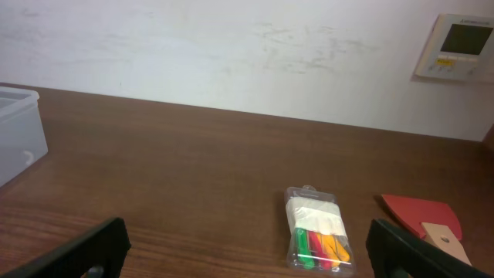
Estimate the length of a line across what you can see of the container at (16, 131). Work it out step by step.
Real size ≈ 11.5 cm
Opposite edges: (23, 89), (23, 170)
Apparent size = 170 - 89 = 81 px
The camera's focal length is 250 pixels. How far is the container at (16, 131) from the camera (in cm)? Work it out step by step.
Distance from the camera = focal length × real size / apparent size = 250 × 11.5 / 81 = 35.5 cm
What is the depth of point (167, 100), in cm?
63.4
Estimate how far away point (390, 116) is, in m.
0.610
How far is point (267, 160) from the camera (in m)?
0.449
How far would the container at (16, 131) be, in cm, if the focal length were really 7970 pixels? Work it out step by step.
Distance from the camera = focal length × real size / apparent size = 7970 × 11.5 / 81 = 1131.5 cm
